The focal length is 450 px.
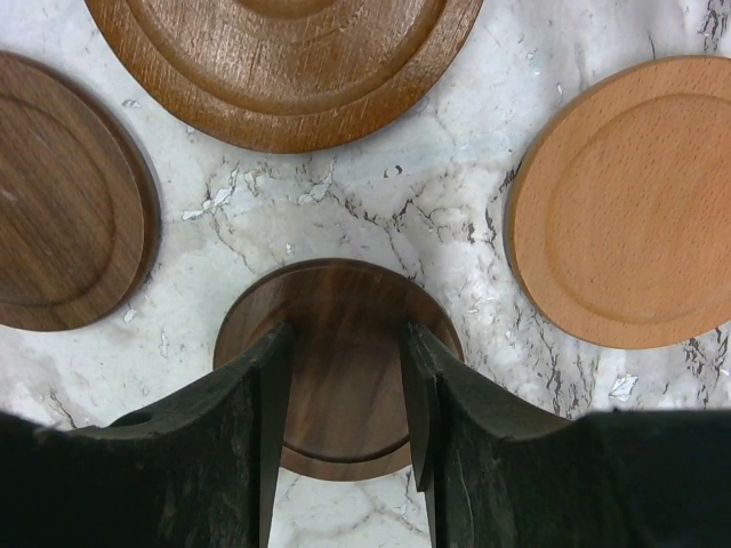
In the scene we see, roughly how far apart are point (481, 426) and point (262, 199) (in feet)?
0.346

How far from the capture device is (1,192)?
0.141m

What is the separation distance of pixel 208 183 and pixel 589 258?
0.404 feet

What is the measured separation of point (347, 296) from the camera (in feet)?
0.489

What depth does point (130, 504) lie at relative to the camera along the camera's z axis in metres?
0.049

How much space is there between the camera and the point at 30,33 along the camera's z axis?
130mm

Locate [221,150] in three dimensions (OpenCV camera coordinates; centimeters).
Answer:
(-4.6, -3.9, 14.0)

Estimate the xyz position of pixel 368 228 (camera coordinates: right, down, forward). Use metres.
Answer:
(0.000, -0.015, 0.147)

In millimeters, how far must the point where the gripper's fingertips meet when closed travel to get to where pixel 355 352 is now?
10

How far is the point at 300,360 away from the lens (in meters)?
0.156

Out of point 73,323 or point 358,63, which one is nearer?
point 358,63

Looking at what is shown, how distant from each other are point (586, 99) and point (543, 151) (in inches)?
0.69

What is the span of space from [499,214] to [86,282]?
13.8cm

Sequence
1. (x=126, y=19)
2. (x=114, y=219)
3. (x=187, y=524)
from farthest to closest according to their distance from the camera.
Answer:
(x=114, y=219), (x=126, y=19), (x=187, y=524)

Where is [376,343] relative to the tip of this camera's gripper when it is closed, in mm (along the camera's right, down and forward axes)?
(10, 5, 5)

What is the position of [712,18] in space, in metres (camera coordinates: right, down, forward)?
(0.095, -0.071, 0.123)

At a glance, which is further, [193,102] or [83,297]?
[83,297]

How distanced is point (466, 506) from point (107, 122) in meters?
0.139

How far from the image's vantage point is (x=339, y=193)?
0.143 metres

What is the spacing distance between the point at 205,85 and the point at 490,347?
0.124 m

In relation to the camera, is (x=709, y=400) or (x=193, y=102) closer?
(x=193, y=102)

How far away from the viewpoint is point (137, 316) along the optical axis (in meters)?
0.161

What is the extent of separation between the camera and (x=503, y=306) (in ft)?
0.506

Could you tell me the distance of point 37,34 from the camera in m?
0.130

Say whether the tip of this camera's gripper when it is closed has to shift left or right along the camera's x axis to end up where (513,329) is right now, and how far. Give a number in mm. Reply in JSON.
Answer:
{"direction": "right", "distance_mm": 58}

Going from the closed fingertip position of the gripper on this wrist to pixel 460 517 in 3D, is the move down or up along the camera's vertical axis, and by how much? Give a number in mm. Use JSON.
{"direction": "down", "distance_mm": 19}

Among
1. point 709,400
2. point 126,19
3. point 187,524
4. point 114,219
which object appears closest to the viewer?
point 187,524
